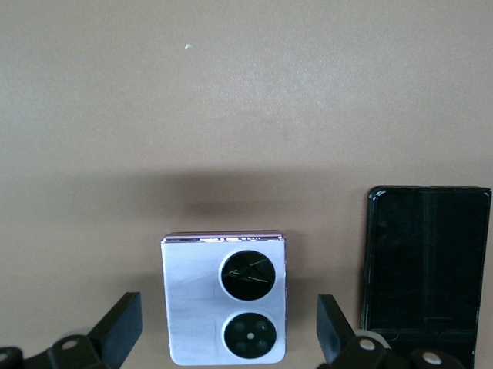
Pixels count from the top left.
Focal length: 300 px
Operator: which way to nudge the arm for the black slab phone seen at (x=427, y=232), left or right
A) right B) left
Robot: A
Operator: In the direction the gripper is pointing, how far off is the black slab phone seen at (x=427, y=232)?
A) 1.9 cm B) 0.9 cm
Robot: A
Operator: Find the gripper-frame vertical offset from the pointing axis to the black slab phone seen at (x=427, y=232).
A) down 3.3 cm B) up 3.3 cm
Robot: B
